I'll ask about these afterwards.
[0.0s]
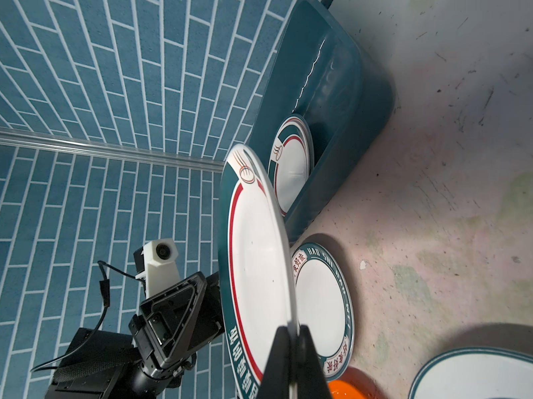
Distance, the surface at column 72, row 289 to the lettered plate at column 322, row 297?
69.6 cm
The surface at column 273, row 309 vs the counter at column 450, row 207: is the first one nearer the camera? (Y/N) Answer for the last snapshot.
Y
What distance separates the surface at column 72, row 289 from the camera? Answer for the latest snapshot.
66.3 cm
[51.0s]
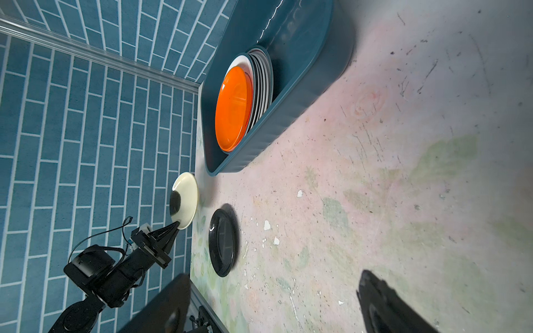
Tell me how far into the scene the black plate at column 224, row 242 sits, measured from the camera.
46.8 cm
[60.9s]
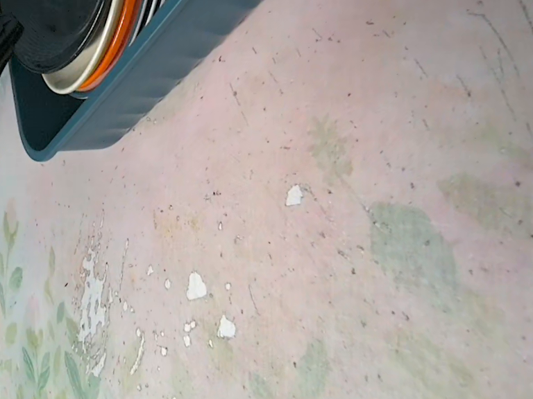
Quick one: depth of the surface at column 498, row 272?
20.9 cm
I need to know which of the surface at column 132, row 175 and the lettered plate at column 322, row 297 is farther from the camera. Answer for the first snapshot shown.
the surface at column 132, row 175
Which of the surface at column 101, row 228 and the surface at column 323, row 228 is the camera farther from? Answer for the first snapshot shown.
the surface at column 101, row 228
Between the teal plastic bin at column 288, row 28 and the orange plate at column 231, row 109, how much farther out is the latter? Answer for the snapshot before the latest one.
5.8 cm
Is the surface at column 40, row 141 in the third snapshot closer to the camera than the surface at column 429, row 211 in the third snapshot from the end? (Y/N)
N
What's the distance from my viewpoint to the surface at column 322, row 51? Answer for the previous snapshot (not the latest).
18.7 cm
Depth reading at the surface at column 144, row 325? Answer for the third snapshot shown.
36.1 cm
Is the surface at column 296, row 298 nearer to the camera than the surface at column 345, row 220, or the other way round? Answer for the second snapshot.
the surface at column 345, row 220
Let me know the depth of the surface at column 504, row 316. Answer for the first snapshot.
14.2 cm
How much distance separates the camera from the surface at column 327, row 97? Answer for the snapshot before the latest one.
25.8 cm
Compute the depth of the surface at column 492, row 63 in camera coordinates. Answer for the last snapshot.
20.9 cm
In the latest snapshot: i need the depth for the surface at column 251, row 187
28.8 cm
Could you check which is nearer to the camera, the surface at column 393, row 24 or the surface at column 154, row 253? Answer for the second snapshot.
the surface at column 393, row 24
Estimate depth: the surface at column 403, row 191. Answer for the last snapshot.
23.1 cm
